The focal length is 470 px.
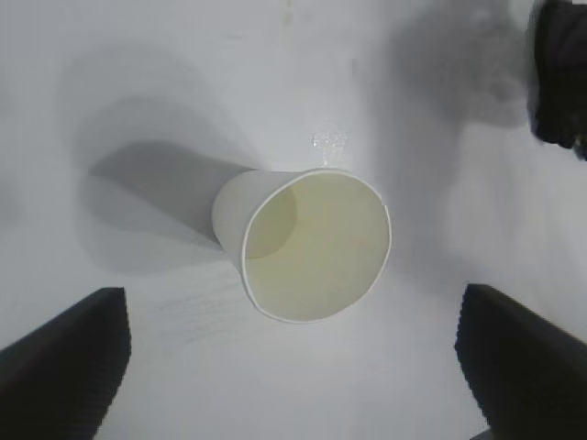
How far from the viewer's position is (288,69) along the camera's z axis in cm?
25.4

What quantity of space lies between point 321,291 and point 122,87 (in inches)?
5.19

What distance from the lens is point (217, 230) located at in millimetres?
232

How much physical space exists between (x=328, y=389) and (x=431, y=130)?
0.585ft

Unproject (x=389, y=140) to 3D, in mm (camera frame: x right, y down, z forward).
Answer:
(55, -41, 291)

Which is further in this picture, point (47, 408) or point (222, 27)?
point (222, 27)

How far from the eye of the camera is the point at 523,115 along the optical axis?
1.084 ft

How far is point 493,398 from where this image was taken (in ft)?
0.35

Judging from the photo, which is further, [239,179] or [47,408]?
[239,179]

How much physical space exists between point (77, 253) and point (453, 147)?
0.759 feet

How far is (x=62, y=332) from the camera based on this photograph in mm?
94

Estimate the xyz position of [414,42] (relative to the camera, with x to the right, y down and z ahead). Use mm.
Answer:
(68, -98, 283)

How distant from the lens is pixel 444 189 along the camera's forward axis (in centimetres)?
31.6

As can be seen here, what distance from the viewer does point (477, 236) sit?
1.104 feet

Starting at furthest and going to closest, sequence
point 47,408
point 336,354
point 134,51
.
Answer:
point 336,354
point 134,51
point 47,408

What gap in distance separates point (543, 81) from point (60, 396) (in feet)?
1.13

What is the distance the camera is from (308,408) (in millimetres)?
300

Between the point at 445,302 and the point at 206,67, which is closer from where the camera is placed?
the point at 206,67

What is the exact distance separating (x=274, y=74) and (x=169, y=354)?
15.8 centimetres

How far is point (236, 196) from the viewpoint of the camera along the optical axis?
21.4 cm

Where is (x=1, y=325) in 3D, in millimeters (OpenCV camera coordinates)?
(-132, 53, 212)

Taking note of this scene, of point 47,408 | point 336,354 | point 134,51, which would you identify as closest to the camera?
point 47,408

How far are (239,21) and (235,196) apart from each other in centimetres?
9.1
